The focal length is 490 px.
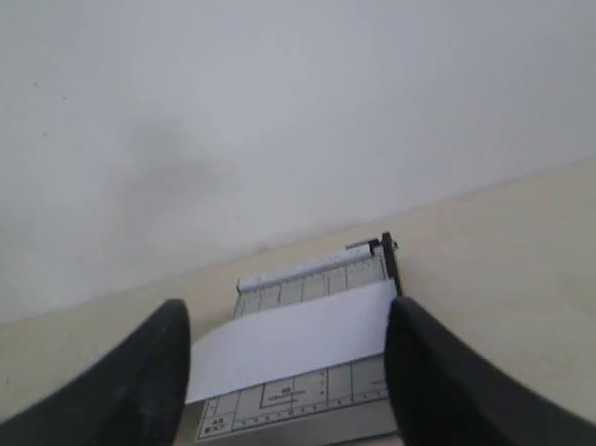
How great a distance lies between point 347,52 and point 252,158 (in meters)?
0.169

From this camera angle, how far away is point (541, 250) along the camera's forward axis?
1.633ft

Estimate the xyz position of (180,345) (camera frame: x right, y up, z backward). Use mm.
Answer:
(-26, -27, -109)

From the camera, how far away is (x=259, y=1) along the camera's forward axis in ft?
1.697

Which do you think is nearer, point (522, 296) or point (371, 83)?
point (522, 296)

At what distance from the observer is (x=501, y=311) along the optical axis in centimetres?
44.9

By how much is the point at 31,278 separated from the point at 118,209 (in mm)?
185

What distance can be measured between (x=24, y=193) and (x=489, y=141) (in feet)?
1.933

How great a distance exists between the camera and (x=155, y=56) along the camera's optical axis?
1.803ft

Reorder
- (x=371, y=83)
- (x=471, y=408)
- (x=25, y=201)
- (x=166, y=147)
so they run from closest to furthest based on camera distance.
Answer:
(x=471, y=408) < (x=371, y=83) < (x=166, y=147) < (x=25, y=201)

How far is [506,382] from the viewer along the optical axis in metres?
0.083

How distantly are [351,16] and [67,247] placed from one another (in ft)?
1.579

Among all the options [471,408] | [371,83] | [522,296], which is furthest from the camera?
[371,83]

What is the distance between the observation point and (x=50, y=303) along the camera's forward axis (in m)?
0.734

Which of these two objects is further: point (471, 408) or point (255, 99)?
point (255, 99)

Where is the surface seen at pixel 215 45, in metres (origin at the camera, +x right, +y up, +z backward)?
(-0.091, 0.198, -0.541)

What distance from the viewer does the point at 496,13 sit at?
51.9cm

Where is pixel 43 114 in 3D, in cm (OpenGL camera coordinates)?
(-30.6, 13.1, -58.8)

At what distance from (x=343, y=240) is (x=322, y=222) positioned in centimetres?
3.7

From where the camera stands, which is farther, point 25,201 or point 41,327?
point 41,327

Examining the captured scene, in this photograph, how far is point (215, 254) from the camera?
26.85 inches

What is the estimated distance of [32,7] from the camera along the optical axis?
0.528 m

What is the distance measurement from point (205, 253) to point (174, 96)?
0.221m
